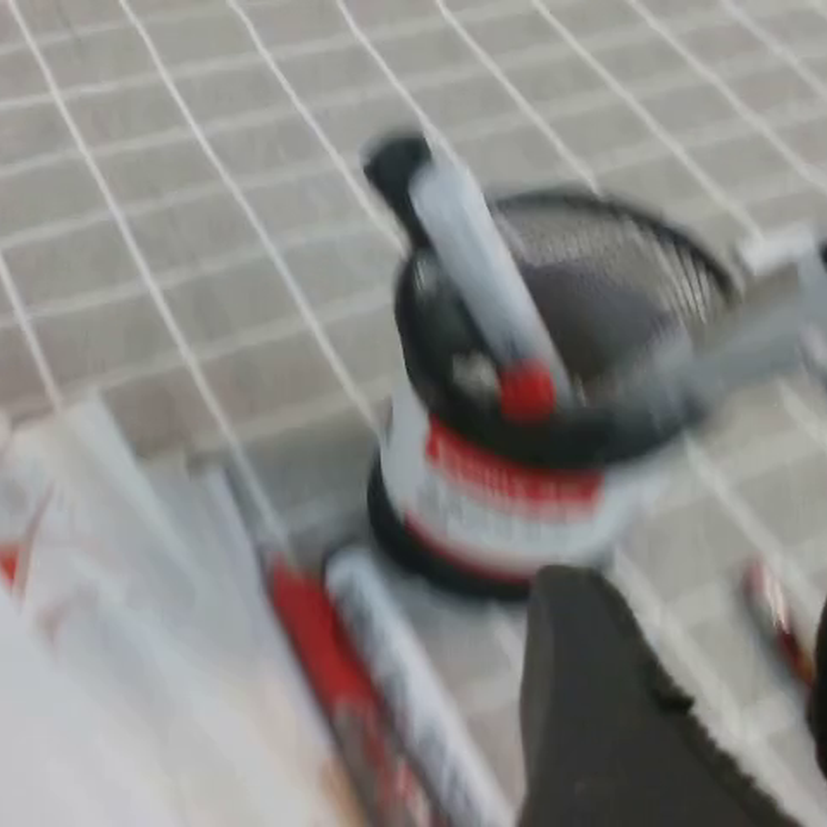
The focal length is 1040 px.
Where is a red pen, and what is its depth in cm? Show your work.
Location: (391, 793)
Opposite edges: (324, 713), (373, 688)
Span in pixels = √((373 - 324)² + (713 - 688)²) = 55 px
Physical span ≈ 1.5 cm
Depth = focal length · physical span / span in pixels = 1040 · 1.5 / 55 = 28.4 cm
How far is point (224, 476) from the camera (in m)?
0.340
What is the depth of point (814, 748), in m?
0.301
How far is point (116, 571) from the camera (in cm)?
27.8
